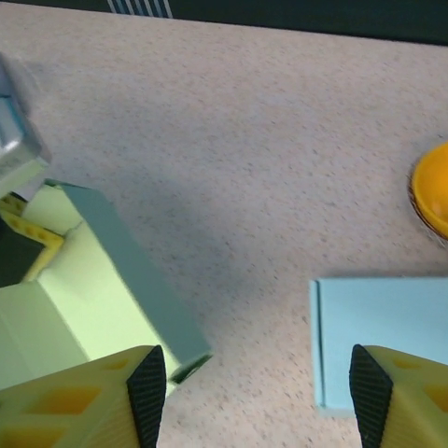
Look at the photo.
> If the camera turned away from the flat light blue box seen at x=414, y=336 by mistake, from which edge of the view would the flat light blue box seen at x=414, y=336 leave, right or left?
Right.
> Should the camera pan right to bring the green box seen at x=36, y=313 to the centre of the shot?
No.
